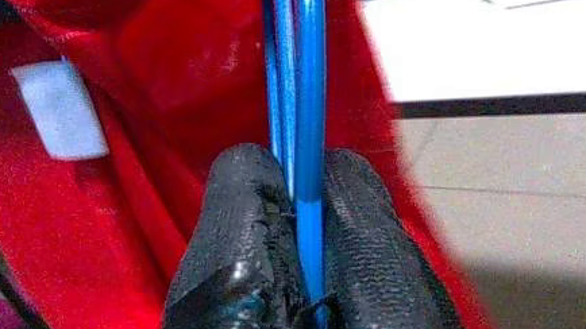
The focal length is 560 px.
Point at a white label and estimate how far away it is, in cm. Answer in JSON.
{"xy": [62, 109], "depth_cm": 14.6}
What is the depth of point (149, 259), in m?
0.172
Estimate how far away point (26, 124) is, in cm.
15.5
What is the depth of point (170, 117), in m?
0.154
